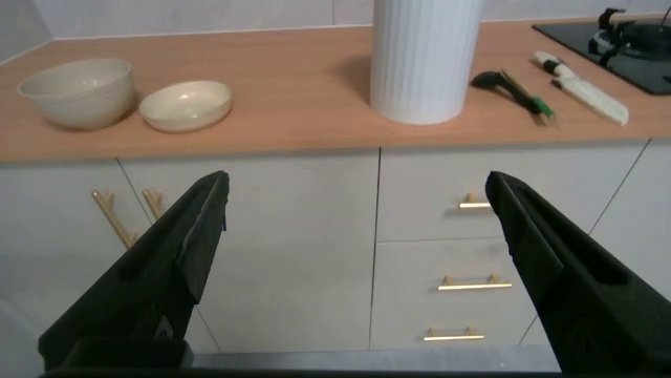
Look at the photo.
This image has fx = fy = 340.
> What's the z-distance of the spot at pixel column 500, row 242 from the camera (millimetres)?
628 mm.
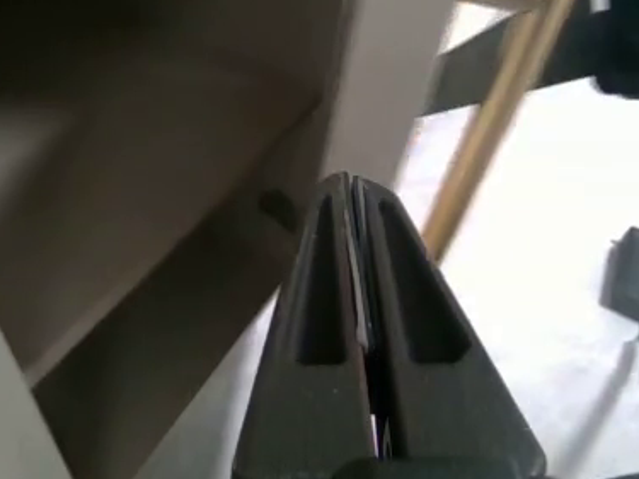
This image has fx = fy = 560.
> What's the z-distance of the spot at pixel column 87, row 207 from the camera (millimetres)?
408 mm.
